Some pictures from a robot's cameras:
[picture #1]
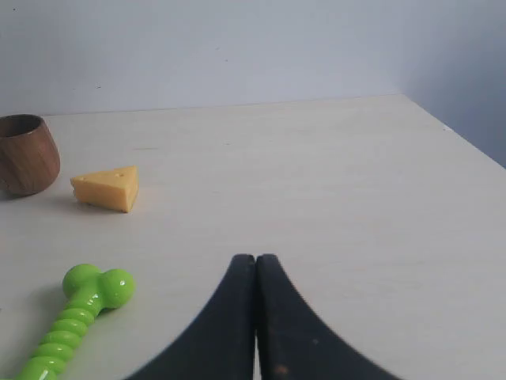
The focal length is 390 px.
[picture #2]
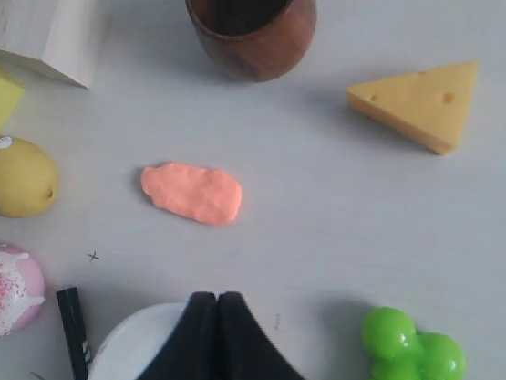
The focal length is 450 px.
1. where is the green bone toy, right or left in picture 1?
Left.
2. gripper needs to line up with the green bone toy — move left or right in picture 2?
Right.
